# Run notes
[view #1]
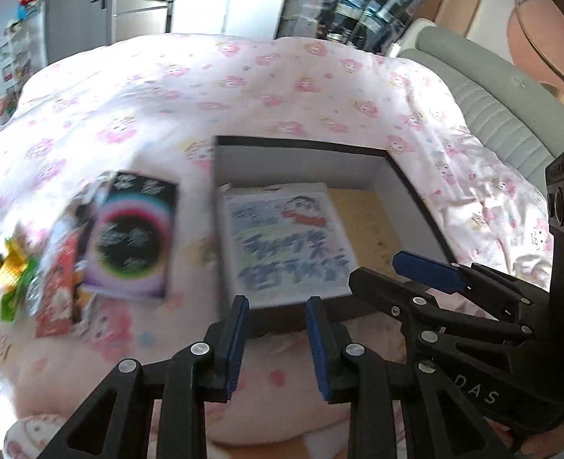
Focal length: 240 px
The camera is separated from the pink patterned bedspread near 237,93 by 602 mm.
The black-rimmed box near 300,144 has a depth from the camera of 345 mm.
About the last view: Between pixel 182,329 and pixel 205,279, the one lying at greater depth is pixel 205,279.
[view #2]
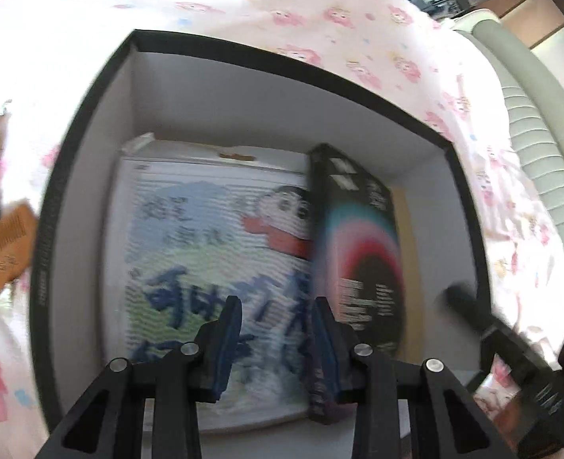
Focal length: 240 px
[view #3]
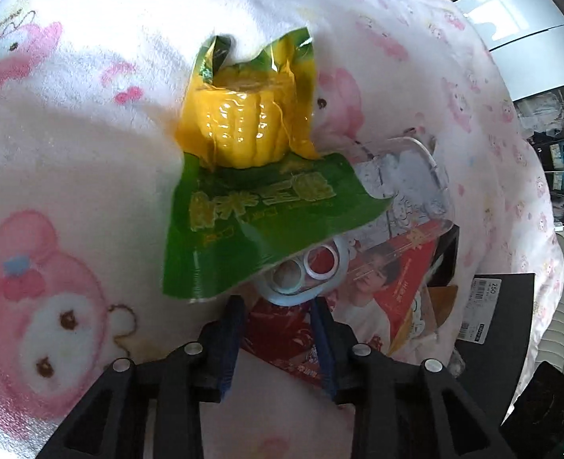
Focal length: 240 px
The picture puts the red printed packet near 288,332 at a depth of 117 mm.
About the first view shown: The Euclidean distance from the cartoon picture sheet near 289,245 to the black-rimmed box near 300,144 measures 150 mm.
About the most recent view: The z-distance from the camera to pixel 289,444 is 105 mm.
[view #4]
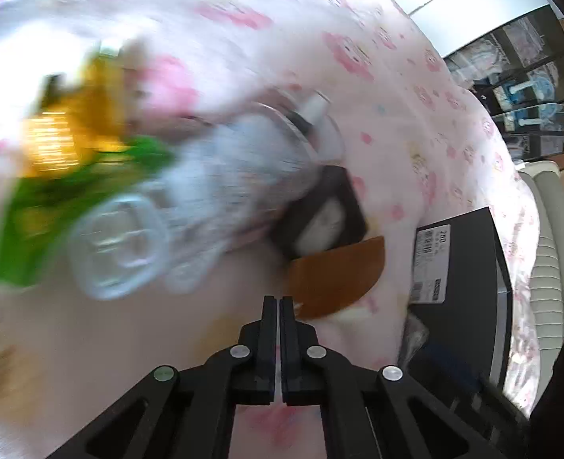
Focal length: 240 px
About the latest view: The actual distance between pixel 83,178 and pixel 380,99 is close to 338 mm.
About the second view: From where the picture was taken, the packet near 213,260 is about 142 mm away.
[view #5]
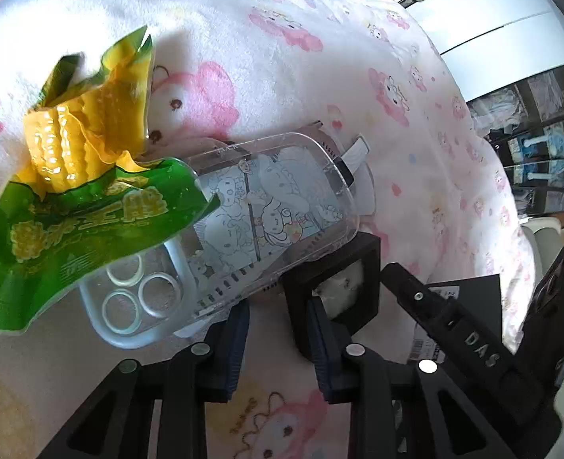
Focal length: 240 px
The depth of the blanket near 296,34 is 173 mm.
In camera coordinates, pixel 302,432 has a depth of 114 mm.
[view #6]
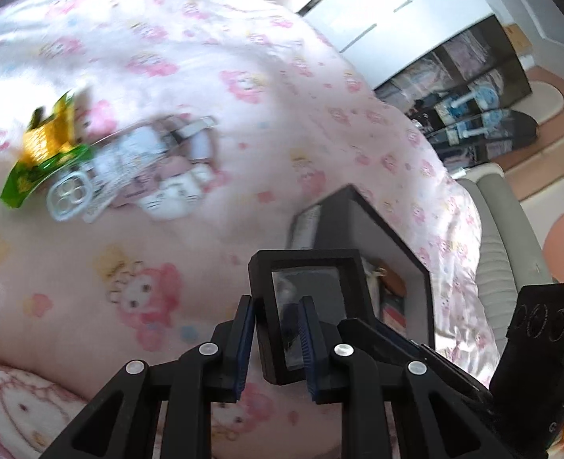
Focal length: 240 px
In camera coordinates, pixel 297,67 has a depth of 580 mm.
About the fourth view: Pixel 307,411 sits 138 mm from the camera.
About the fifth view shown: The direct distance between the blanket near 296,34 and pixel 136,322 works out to 248 mm.
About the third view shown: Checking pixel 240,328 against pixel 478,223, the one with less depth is pixel 240,328.
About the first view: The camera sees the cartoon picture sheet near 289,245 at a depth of 311 mm.
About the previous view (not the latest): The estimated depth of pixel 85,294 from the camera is 68 mm.
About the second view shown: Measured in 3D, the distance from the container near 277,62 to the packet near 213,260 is 135 mm.
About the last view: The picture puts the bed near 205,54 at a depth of 325 mm.
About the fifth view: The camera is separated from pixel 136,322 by 77 mm.
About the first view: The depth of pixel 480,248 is 391 mm.
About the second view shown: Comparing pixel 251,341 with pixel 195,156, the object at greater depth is pixel 195,156.
